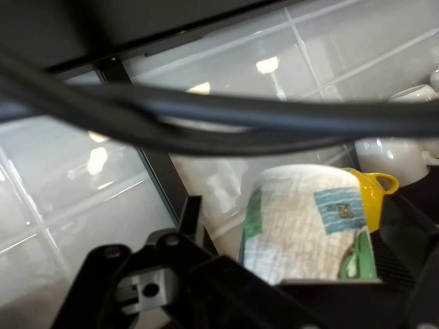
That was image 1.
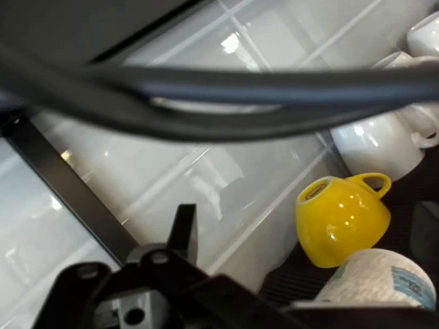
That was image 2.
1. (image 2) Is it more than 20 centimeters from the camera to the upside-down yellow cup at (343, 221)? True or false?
true
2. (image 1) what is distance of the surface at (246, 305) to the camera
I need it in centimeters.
I'd say 7.9 centimeters.
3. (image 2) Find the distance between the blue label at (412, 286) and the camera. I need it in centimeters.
I'd estimate 21.7 centimeters.
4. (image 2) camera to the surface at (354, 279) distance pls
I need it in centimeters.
The camera is 22.2 centimeters from the surface at (354, 279).
